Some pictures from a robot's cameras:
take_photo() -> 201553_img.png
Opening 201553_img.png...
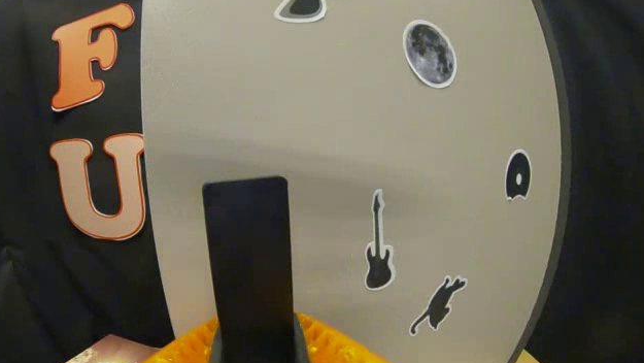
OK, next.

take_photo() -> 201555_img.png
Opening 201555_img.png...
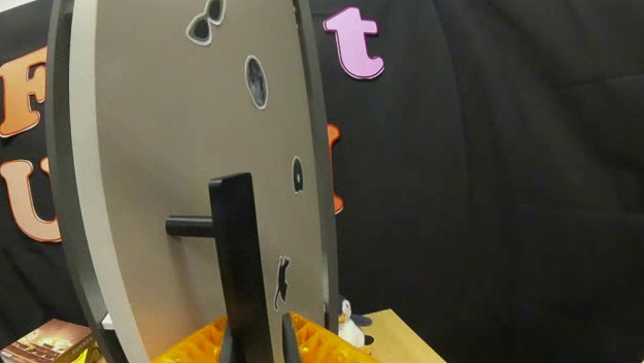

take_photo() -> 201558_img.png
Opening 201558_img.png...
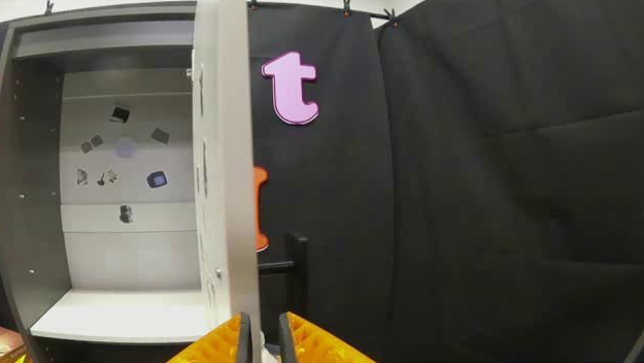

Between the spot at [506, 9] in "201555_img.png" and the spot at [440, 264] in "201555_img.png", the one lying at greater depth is the spot at [440, 264] in "201555_img.png".
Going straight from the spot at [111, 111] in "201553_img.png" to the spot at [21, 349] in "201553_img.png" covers 86.2 cm.
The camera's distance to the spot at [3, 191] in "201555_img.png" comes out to 60.8 cm.
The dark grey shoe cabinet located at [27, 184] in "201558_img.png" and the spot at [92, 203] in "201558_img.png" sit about 18.9 cm from each other.
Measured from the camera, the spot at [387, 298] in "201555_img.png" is 89.8 cm away.
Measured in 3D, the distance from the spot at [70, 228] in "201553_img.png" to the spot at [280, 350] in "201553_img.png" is 80.8 cm.
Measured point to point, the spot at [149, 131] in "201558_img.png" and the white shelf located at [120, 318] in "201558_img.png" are 45.2 cm apart.
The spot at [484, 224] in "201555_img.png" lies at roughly 89.1 cm from the camera.
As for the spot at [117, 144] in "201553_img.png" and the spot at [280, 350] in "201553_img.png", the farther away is the spot at [117, 144] in "201553_img.png".
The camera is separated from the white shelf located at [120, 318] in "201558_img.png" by 46.2 cm.
